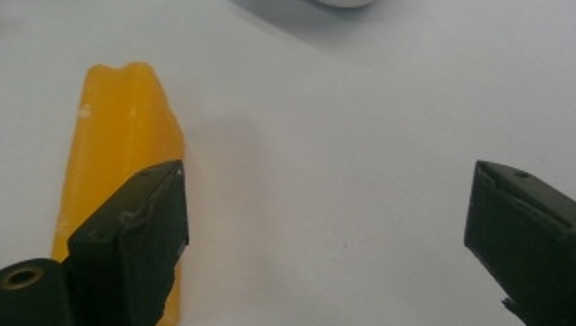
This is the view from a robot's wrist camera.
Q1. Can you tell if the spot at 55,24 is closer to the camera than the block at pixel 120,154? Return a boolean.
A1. False

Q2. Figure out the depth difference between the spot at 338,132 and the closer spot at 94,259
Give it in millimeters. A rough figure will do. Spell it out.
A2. One hundred sixty-eight millimetres.

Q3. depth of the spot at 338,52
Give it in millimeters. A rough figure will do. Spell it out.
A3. Two hundred sixty-four millimetres.

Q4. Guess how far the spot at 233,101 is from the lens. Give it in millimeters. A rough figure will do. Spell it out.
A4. Two hundred forty-eight millimetres.

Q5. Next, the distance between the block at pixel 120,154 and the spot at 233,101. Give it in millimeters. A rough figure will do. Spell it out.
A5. One hundred four millimetres.

